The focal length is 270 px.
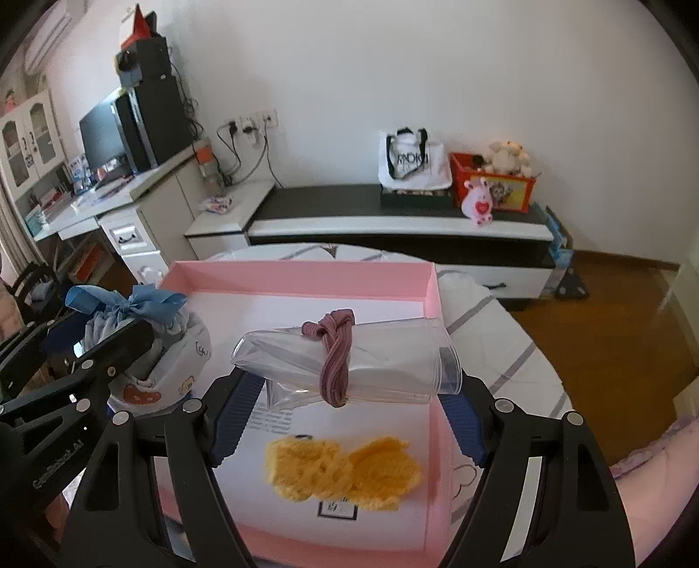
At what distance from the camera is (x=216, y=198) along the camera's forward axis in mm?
1104

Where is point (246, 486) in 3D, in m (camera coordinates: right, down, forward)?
(-0.074, 0.151, 0.147)

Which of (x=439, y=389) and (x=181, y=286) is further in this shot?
(x=181, y=286)

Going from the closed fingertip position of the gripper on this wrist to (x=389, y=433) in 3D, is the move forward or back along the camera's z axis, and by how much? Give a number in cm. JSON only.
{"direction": "forward", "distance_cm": 4.6}

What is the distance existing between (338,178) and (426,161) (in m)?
0.434

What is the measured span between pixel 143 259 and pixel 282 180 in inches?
29.29

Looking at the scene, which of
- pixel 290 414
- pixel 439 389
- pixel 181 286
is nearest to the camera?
pixel 439 389

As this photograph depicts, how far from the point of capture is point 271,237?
0.995 meters

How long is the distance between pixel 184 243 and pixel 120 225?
1.029 feet

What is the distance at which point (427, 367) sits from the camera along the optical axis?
86 millimetres

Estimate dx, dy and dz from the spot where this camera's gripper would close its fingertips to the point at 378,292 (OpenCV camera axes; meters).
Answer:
(0.030, -0.027, 0.133)

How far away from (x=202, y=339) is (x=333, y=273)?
13.2 centimetres

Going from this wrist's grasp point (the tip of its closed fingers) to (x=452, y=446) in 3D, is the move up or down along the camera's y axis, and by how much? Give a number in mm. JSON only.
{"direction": "down", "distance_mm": 59}

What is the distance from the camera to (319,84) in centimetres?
88.4

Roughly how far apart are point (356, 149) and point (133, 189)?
923 millimetres

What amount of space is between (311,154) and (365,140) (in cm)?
24.8

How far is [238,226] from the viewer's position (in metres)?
0.965

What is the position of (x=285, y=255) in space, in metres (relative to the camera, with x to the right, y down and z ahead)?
(-0.074, -0.033, 0.324)

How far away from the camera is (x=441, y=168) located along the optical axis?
93.3 cm

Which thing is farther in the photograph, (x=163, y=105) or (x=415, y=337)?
(x=163, y=105)

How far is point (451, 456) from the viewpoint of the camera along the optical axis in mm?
123

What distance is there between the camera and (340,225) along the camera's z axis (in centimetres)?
96.2

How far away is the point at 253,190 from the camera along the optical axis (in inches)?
46.47

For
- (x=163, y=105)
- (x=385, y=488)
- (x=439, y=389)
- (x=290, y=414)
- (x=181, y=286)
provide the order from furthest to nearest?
(x=163, y=105) > (x=181, y=286) > (x=290, y=414) > (x=385, y=488) > (x=439, y=389)

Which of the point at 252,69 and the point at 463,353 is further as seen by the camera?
the point at 252,69

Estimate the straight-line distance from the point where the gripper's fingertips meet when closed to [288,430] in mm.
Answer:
103

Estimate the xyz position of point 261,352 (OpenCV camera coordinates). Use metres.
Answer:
(-0.031, 0.026, 0.092)
